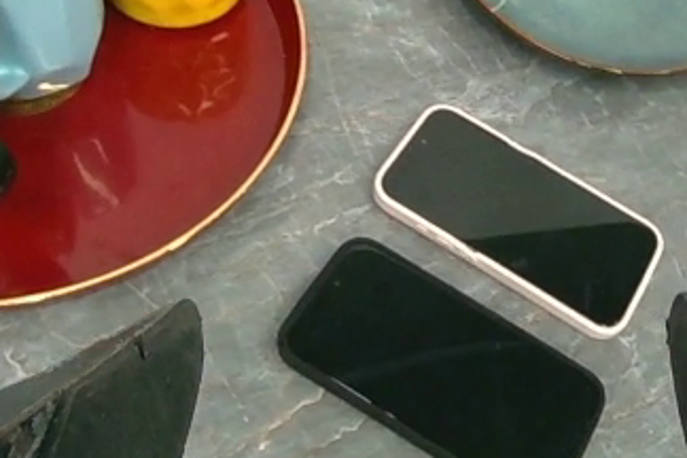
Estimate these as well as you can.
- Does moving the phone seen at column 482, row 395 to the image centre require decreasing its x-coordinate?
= yes
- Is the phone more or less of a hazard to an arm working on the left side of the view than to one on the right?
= less
